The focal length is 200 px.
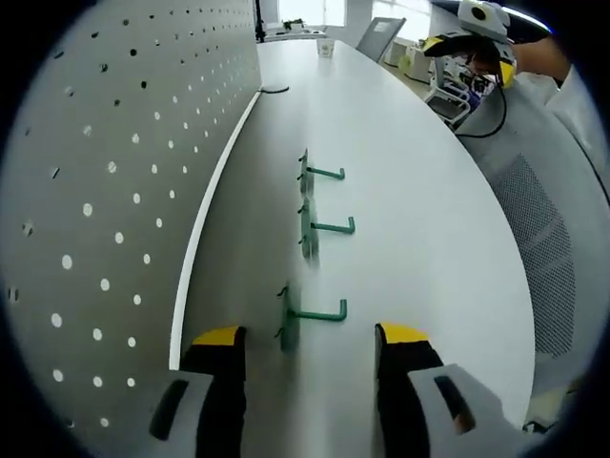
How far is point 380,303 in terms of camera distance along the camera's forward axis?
12.9cm

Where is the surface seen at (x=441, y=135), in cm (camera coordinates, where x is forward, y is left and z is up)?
(25.0, -22.0, 16.2)

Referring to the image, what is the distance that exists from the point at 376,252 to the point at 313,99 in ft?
0.932

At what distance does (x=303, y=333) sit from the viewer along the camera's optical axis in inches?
4.73

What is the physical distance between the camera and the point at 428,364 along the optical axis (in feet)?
0.199

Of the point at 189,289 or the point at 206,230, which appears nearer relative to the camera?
the point at 189,289

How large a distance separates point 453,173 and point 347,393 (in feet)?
0.860

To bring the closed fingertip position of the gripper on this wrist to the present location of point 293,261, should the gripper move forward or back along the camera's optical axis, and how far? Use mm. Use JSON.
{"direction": "forward", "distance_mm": 22}

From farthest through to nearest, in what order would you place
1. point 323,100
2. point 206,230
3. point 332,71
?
point 332,71 → point 323,100 → point 206,230

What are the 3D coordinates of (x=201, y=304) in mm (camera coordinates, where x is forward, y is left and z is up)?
(128, 79, -53)

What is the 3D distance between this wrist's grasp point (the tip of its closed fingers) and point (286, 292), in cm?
1.9

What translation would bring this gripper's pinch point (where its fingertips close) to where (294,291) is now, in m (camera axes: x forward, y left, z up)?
(0.011, 0.007, 0.011)

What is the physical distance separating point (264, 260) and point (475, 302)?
183 mm

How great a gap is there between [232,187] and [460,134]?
37.4 cm

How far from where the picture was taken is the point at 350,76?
38.1 cm

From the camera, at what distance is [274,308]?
0.423ft

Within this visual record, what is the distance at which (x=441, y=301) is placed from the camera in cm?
12.6

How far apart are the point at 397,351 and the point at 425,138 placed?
0.285 metres

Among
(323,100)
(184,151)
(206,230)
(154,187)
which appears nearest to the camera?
(154,187)

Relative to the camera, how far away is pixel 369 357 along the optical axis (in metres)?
0.110

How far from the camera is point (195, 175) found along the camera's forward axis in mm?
150

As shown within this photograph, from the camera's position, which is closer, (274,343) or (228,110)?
(274,343)

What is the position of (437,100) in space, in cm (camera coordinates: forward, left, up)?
(118.2, -111.7, 114.3)

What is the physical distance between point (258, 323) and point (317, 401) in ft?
0.219

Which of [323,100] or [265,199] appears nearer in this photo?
[265,199]

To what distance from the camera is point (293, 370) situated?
0.107 m

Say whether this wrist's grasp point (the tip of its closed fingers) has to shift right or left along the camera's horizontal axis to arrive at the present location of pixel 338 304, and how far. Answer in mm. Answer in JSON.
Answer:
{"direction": "right", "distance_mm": 23}
